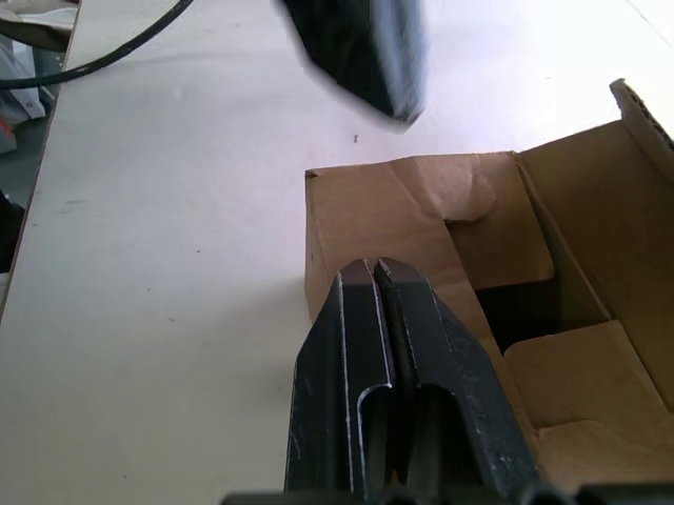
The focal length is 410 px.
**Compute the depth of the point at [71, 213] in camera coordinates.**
20.0 centimeters

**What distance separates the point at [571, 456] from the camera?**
8.1 centimeters

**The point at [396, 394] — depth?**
6.0 centimeters

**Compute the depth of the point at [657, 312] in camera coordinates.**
8.9 centimeters

